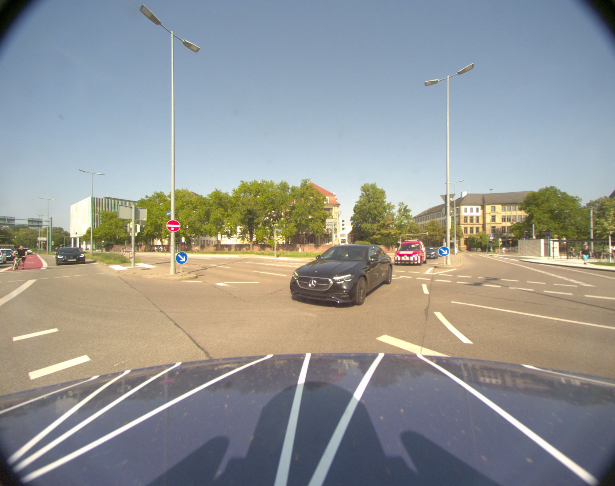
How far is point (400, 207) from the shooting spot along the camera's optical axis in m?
65.5

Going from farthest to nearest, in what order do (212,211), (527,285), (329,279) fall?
(212,211)
(527,285)
(329,279)

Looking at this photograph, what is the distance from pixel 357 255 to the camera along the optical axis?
8.58 meters

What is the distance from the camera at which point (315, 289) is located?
5540 millimetres

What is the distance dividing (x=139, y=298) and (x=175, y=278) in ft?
11.8

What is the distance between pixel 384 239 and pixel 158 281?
195ft

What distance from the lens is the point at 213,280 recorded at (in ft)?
33.1

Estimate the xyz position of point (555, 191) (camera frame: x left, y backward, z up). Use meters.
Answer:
(-76.47, -67.01, 16.73)

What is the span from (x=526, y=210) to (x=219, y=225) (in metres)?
94.5

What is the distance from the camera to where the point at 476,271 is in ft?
38.7

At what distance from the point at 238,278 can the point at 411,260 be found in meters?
11.4

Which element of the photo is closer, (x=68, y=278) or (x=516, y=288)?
(x=516, y=288)

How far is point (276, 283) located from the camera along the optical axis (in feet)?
28.6

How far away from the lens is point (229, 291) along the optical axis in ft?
24.9

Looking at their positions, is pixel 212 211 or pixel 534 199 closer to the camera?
pixel 212 211

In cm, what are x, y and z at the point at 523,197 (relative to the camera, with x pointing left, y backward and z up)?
(-7186, -7226, 1617)

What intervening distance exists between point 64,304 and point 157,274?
537 centimetres

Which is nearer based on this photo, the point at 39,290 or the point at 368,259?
the point at 368,259

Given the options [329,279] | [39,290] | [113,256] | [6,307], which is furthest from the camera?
[113,256]

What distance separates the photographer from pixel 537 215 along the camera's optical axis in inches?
2622

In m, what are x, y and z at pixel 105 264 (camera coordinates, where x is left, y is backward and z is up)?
(17.10, -18.15, -1.56)

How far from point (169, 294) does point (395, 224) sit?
221ft

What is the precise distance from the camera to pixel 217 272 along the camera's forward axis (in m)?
13.0
